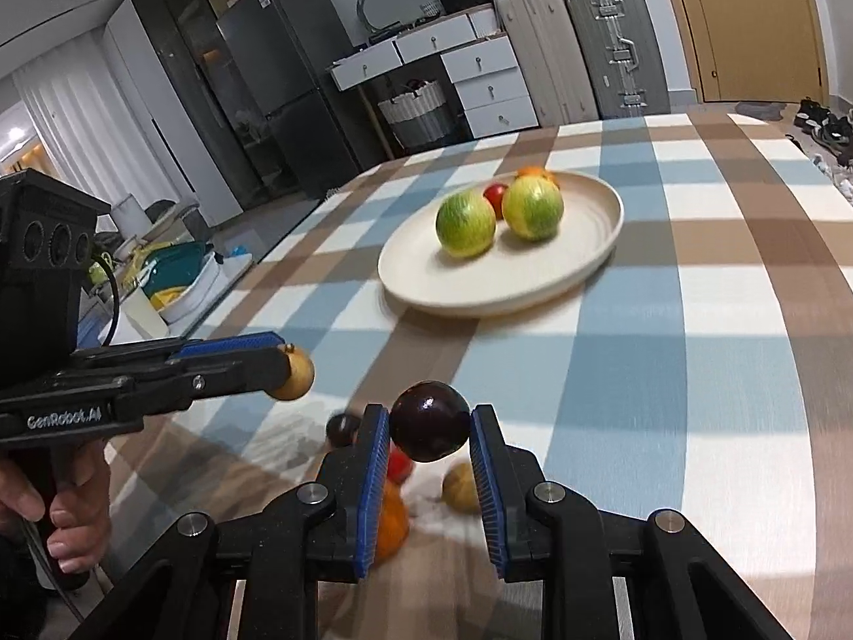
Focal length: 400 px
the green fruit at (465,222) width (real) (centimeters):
5
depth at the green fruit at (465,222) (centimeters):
29
